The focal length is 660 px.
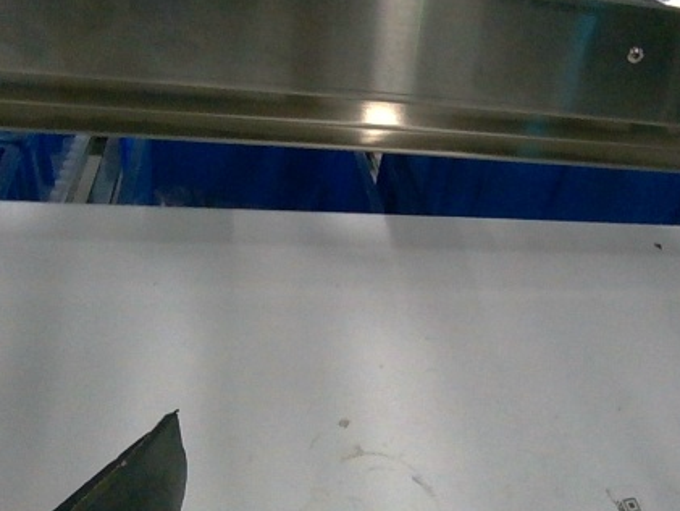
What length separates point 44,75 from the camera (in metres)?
0.347

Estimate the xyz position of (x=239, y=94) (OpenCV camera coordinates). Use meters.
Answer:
(-0.053, -0.086, 0.366)

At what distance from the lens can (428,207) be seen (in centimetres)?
81.0

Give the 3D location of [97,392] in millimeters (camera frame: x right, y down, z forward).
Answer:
(-126, 72, 346)

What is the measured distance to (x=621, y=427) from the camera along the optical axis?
36.9 centimetres

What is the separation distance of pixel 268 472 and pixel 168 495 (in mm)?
239

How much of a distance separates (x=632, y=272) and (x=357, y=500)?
0.944 ft

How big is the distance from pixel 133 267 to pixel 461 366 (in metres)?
0.211

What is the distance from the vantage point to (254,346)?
380mm

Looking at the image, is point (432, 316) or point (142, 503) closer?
point (142, 503)

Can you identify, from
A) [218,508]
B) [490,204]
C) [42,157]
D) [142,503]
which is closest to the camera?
[142,503]

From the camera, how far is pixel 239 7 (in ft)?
1.100

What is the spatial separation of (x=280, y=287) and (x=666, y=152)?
0.885ft

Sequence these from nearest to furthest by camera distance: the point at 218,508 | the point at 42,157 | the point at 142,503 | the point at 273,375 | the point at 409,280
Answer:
1. the point at 142,503
2. the point at 218,508
3. the point at 273,375
4. the point at 409,280
5. the point at 42,157

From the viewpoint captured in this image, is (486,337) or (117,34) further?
(486,337)

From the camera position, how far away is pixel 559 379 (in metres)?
0.391

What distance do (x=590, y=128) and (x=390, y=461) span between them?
24.1 centimetres

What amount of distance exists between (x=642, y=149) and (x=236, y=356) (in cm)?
29.1

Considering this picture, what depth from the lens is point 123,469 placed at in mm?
87

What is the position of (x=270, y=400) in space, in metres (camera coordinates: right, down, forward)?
(-0.037, 0.079, 0.354)

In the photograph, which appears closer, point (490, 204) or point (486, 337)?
point (486, 337)

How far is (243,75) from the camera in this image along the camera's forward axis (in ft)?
1.176

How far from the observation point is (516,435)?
35.5 cm
